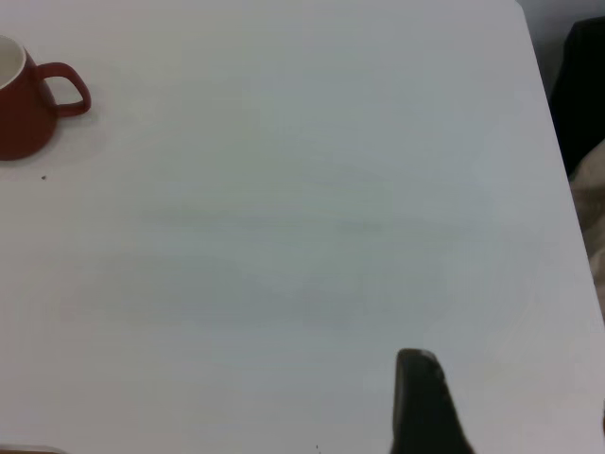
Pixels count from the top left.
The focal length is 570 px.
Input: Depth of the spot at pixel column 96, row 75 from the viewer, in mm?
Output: Along the camera's viewing axis, the spot at pixel column 96, row 75 is 595 millimetres out.
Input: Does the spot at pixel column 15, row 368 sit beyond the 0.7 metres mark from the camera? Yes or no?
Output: no
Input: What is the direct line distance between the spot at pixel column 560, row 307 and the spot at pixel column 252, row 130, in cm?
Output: As the crow flies, the spot at pixel column 560, row 307 to the spot at pixel column 252, row 130 is 32.8 centimetres.
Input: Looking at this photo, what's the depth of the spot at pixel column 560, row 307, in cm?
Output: Relative to the camera, the spot at pixel column 560, row 307 sits at a depth of 50.4 centimetres.
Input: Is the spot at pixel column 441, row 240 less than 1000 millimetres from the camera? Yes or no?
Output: yes
